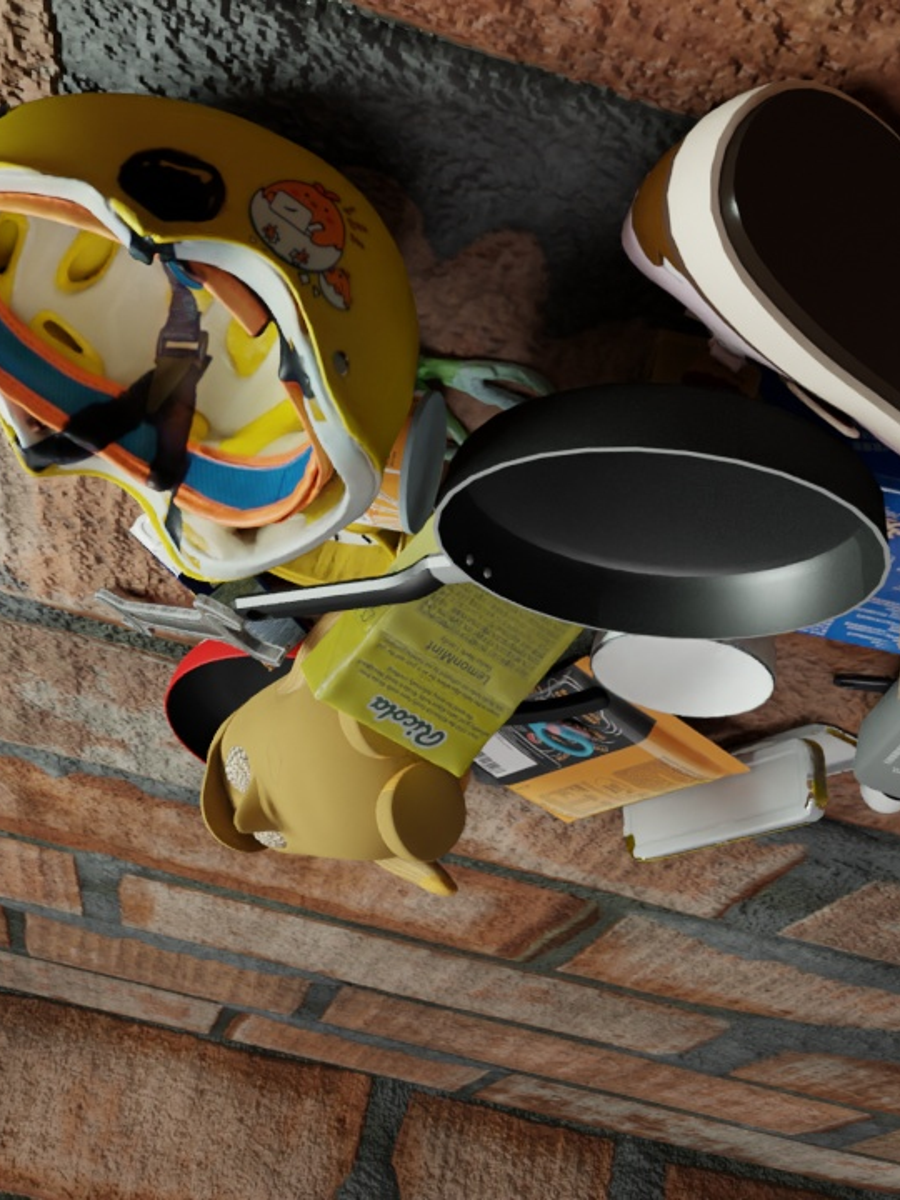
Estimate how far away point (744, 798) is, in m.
1.117
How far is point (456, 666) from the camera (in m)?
0.864
